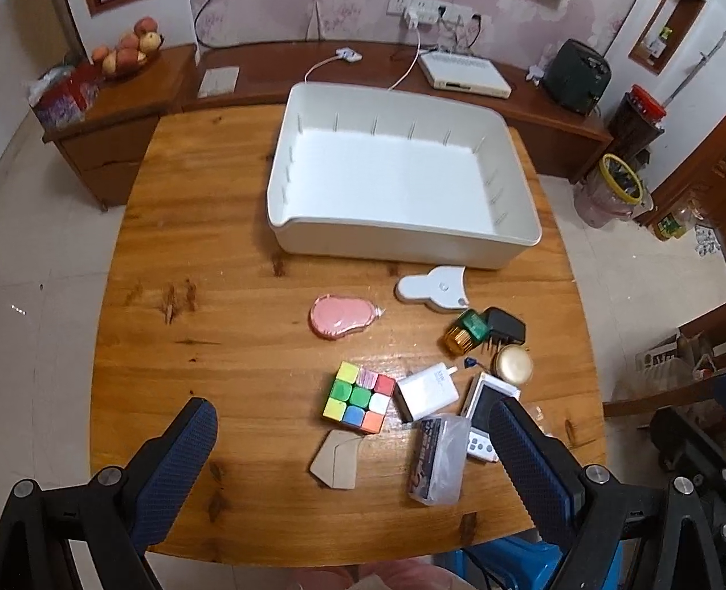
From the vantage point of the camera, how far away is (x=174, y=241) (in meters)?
0.393

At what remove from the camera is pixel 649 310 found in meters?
1.278

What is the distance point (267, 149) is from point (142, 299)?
274mm

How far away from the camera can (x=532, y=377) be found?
38.7 cm

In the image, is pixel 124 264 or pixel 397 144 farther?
pixel 397 144

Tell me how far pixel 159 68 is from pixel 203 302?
980 millimetres

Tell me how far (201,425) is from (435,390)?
27.9 centimetres

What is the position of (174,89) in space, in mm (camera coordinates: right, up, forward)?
(-537, 601, 776)

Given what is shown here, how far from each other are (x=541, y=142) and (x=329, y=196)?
1242mm

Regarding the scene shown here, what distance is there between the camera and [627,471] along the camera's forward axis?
97.0cm

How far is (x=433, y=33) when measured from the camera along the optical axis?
3.643 ft

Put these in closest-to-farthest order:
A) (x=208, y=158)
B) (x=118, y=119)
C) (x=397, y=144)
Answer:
(x=208, y=158) < (x=397, y=144) < (x=118, y=119)

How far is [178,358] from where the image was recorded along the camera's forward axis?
0.340m

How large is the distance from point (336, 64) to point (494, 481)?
4.130ft

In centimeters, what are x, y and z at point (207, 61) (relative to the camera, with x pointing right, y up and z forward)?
(-57.1, 88.2, 100.3)

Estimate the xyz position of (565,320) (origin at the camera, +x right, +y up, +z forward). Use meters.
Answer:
(0.280, -0.033, 0.426)

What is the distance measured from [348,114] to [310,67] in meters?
0.773

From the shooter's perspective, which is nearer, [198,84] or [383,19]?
[198,84]

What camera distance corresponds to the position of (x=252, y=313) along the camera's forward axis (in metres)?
0.373

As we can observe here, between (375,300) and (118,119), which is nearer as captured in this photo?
(375,300)

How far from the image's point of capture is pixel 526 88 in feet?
3.851

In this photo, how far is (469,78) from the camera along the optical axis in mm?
1040

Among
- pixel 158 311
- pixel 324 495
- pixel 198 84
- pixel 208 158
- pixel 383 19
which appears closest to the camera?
pixel 324 495
